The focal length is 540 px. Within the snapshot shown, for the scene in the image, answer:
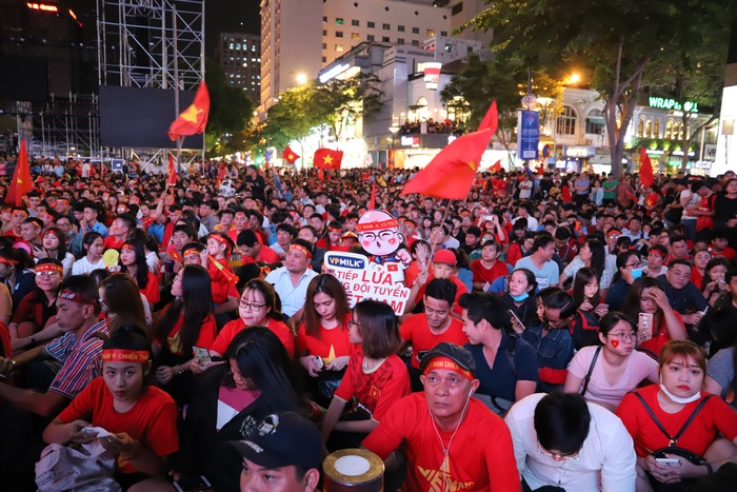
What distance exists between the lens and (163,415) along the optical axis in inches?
128

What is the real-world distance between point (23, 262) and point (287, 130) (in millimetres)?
50189

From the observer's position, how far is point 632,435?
3.46m

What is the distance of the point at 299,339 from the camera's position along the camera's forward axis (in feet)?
15.2

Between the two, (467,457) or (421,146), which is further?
(421,146)

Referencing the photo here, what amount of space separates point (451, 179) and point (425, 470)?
11.4ft

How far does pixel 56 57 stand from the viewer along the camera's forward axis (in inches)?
1609

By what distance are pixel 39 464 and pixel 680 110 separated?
51.6 meters

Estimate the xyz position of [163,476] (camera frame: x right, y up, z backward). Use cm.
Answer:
(-123, -139, -322)

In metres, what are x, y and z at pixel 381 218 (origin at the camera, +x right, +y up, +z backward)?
(0.16, 0.32, -6.32)

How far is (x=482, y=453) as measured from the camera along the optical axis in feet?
9.29

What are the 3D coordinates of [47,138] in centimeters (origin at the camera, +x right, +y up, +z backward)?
(-2881, 965, -4812)

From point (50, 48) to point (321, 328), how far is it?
4614 cm

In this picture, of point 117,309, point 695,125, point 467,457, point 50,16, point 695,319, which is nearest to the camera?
point 467,457

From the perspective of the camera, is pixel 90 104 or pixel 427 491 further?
pixel 90 104

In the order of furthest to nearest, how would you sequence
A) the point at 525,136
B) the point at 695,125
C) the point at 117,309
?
1. the point at 695,125
2. the point at 525,136
3. the point at 117,309

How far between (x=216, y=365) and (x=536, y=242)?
15.9ft

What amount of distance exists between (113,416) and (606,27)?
13.7 meters

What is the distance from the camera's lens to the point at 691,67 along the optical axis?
53.4ft

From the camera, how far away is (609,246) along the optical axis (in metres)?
9.28

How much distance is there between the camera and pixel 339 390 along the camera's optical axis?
12.4 ft

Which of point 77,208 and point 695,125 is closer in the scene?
point 77,208

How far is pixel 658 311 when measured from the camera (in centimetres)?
505
